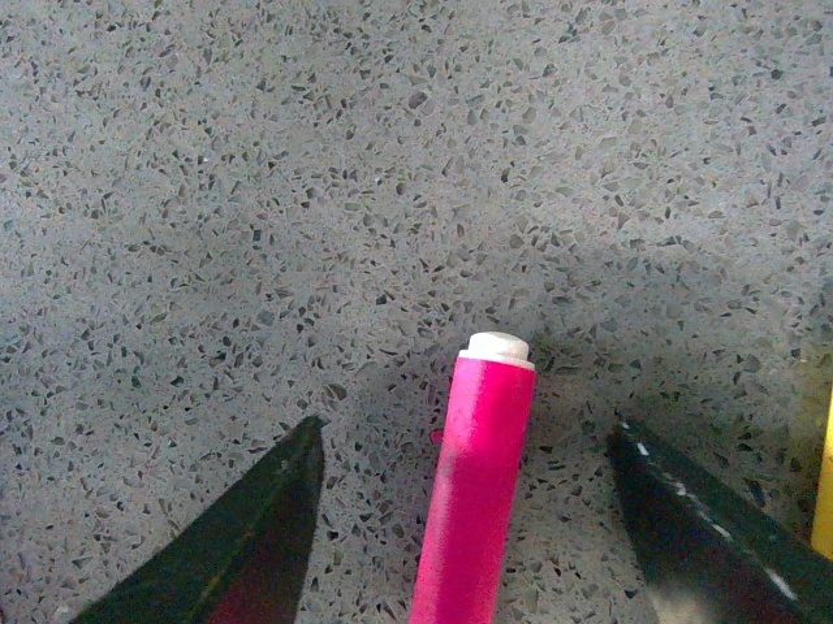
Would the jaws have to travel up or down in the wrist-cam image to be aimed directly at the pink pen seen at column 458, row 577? In the picture, down.
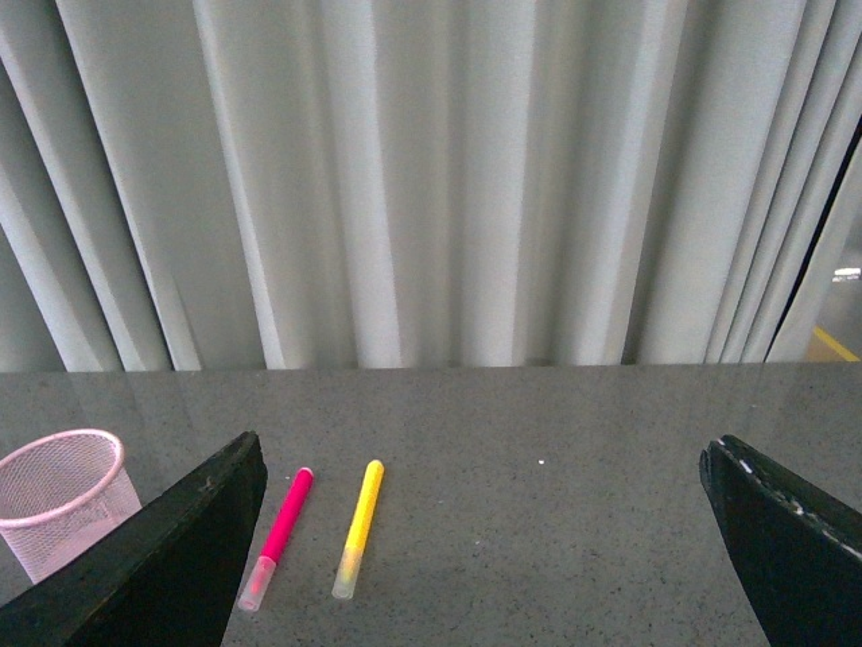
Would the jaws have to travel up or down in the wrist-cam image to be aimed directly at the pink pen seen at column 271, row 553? In the picture, down.
